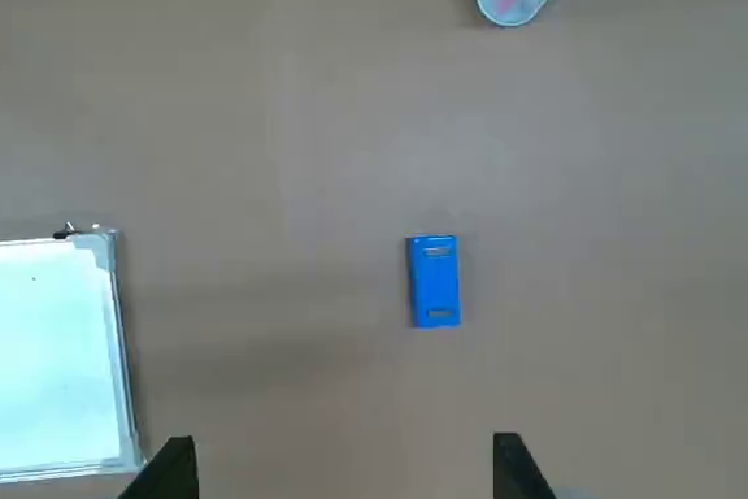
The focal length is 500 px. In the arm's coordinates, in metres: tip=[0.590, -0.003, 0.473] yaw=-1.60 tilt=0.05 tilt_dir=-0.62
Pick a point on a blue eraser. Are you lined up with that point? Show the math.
Blue eraser: at (431, 252)
Spot straight below the gripper: (360, 278)
Offset right in the picture ~ 0.083 m
Offset up in the picture ~ 0.032 m
Picture right, in the arm's axes = (cos(yaw), sin(yaw)) = (cos(-1.60), sin(-1.60)) = (-0.029, -1.000)
Picture up, in the arm's axes = (-sin(yaw), cos(yaw)) = (1.000, -0.029)
Move = offset right * picture right + offset up * picture up = 0.083 * (-0.029, -1.000) + 0.032 * (1.000, -0.029) = (0.030, -0.084) m
Goal = tip + move = (0.590, -0.003) + (0.030, -0.084) = (0.620, -0.087) m
Distance to move = sqrt(0.030**2 + (-0.084)**2) = 0.089 m
Lined up (within 0.02 m)? 0.089 >= 0.02, so no
